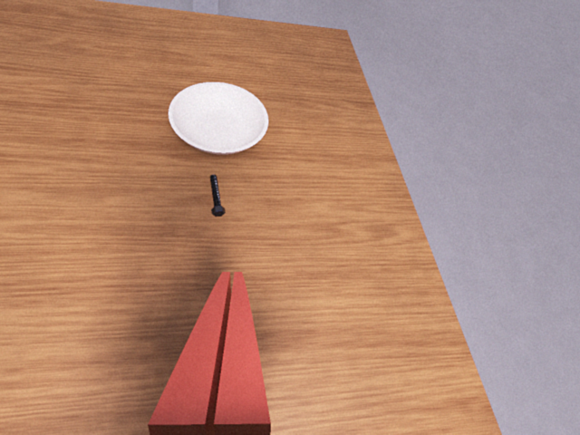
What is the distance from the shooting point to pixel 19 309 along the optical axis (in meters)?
0.17

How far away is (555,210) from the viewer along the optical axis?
130.7cm

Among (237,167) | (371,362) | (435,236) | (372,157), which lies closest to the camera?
(371,362)

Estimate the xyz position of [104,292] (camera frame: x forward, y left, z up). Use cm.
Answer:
(19.1, 12.3, -4.9)

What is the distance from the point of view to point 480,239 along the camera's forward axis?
3.737 feet

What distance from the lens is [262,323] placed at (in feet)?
0.68

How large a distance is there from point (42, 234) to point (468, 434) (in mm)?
311

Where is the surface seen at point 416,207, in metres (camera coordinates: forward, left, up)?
(1.145, -0.438, 0.037)

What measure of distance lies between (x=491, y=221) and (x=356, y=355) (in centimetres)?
119.1

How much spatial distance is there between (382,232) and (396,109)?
129.5 cm

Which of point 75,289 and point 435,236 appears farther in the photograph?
point 435,236

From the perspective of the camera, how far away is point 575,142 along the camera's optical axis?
158.3cm

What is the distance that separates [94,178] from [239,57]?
0.22 metres

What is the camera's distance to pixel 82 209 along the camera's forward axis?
215mm

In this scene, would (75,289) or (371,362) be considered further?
(371,362)

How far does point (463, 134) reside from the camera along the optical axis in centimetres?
142.5

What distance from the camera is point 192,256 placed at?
21.9 centimetres
